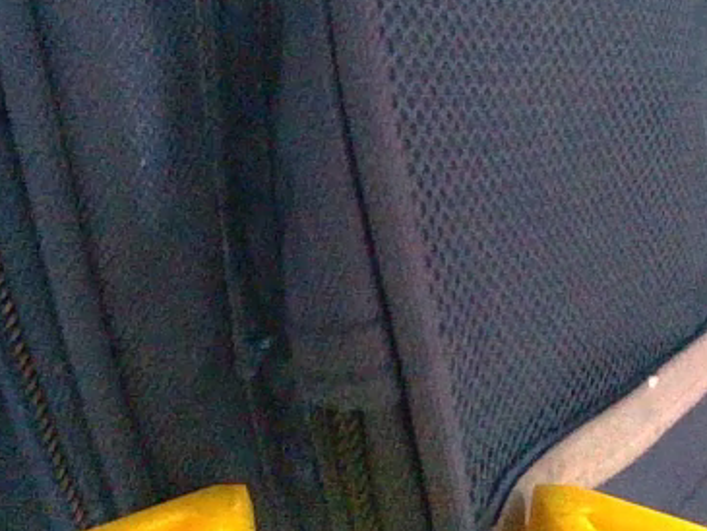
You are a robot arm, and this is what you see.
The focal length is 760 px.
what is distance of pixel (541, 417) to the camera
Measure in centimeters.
10.2 centimetres
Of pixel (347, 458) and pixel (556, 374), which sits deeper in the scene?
pixel (556, 374)
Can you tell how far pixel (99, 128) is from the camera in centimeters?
8.5 centimetres
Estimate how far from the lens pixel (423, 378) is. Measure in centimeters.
7.8 centimetres
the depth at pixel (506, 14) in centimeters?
9.4 centimetres
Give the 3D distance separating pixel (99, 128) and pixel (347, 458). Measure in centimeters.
4.6 centimetres
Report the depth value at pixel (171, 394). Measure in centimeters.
9.3 centimetres
